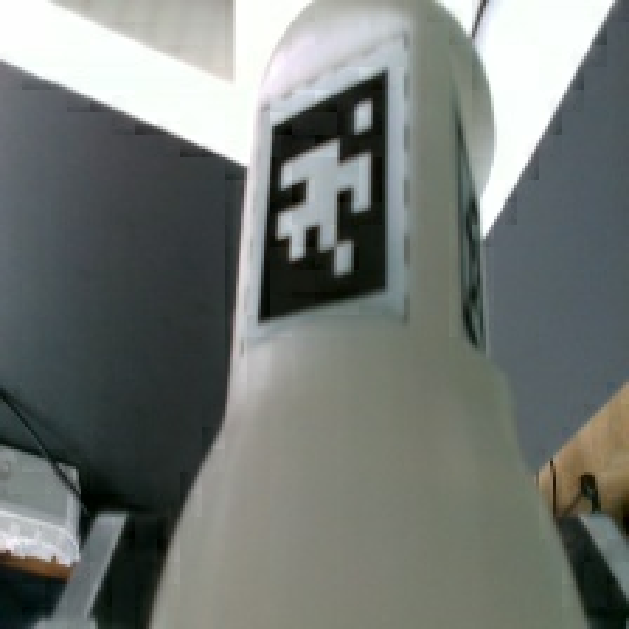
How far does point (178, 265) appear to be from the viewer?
10.14 inches

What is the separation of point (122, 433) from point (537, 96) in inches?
13.20

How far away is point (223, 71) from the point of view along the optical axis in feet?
0.518

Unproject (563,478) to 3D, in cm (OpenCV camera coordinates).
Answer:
(119.5, 46.6, 218.2)

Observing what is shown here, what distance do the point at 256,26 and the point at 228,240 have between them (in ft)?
0.334

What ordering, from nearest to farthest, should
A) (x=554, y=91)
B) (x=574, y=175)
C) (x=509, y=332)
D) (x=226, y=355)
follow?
(x=554, y=91)
(x=574, y=175)
(x=509, y=332)
(x=226, y=355)

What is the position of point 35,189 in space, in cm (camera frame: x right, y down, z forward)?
(-15.0, -3.6, 23.5)

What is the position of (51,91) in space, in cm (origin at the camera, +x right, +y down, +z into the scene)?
(-12.2, -5.6, 20.3)

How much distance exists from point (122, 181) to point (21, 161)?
51 mm

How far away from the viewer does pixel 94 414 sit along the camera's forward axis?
35.3cm

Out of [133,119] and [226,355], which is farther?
[226,355]

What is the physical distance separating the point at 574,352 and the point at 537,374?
23 mm

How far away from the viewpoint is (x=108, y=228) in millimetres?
246

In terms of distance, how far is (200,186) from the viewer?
226 millimetres

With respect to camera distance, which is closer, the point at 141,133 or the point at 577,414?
the point at 141,133

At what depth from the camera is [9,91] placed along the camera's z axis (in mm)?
204

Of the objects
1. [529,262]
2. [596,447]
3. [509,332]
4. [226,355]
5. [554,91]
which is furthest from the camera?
[596,447]

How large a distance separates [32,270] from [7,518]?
0.624 feet

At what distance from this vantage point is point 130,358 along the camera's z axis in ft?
1.013

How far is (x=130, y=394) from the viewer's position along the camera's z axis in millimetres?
335

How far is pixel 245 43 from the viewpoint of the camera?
0.508 feet

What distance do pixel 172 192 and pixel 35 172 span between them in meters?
0.071

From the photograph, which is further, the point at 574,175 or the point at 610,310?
the point at 610,310
